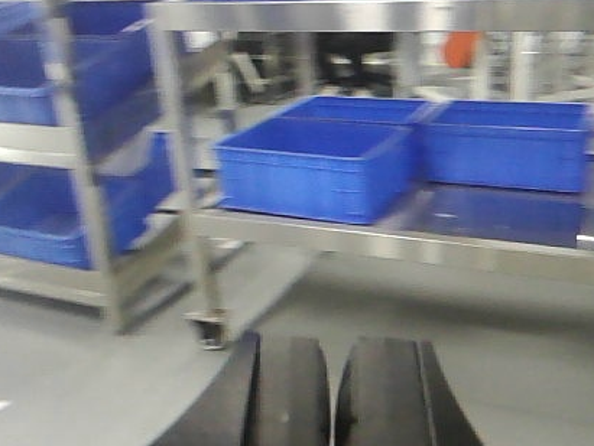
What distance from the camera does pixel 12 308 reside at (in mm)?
2120

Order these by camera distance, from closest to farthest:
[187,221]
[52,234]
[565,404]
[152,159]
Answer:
[565,404] < [187,221] < [52,234] < [152,159]

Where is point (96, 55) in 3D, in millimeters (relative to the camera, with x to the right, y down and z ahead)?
(-504, -423, 1823)

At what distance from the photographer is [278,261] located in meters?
2.270

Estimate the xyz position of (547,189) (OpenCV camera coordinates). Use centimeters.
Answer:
(60.1, -8.0, 169.9)

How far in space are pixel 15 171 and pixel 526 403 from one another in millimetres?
1679

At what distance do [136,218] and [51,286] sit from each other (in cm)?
29.7

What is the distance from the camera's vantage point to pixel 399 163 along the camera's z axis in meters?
1.714

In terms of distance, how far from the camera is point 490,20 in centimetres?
127.5

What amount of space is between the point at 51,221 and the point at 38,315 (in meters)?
0.273

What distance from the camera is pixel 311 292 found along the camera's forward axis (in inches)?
81.47

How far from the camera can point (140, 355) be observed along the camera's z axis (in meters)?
1.832

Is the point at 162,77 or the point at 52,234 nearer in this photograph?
the point at 162,77

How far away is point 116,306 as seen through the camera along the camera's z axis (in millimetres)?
1903

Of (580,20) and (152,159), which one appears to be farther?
(152,159)

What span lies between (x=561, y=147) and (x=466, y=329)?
0.514 meters

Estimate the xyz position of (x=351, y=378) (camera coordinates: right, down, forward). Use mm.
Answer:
(8, 23, 105)

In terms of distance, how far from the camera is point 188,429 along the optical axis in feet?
0.295

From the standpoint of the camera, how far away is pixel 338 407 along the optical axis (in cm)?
10.4

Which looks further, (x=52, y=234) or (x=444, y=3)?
(x=52, y=234)

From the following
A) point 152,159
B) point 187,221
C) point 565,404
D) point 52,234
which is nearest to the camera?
point 565,404

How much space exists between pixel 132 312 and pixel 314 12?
1053 millimetres

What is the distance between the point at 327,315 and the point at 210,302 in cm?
34.8
